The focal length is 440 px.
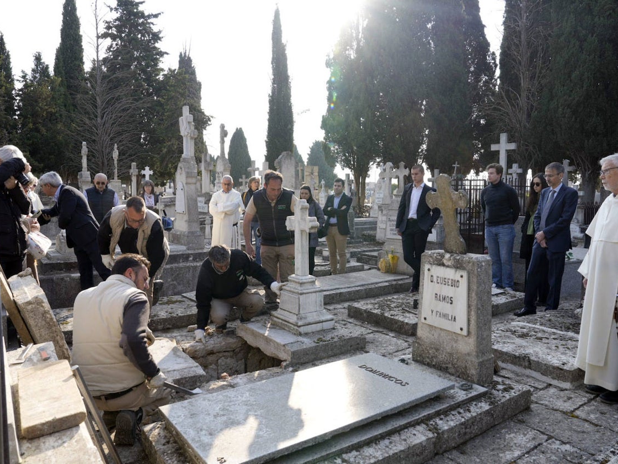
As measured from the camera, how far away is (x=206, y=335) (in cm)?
483

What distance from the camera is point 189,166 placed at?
926cm

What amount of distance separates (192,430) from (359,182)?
25.6 metres

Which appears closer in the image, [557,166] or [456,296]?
[456,296]

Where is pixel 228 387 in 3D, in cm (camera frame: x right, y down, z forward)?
(-63, 121, 346)

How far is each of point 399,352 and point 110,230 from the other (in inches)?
128

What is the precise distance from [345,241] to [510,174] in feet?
41.7

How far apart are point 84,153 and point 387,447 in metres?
19.2

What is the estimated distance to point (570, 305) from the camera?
6021 mm

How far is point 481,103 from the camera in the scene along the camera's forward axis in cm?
2350

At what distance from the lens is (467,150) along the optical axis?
2333 centimetres

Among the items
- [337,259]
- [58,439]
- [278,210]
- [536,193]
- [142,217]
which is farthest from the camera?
[337,259]

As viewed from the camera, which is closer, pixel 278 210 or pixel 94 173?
pixel 278 210

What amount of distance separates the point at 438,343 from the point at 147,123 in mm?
27481

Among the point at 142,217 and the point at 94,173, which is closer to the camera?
the point at 142,217

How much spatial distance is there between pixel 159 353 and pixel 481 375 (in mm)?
2735

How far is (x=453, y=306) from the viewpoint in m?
3.37

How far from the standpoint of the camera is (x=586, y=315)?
342cm

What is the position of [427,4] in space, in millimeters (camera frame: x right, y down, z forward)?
(6493, -12447, 24248)

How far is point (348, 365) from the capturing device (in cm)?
334

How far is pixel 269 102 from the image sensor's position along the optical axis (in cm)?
3158

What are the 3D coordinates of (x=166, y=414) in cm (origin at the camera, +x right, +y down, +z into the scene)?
(-85, 109, 264)

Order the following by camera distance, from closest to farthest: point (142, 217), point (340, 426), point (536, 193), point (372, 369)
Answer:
point (340, 426) < point (372, 369) < point (142, 217) < point (536, 193)
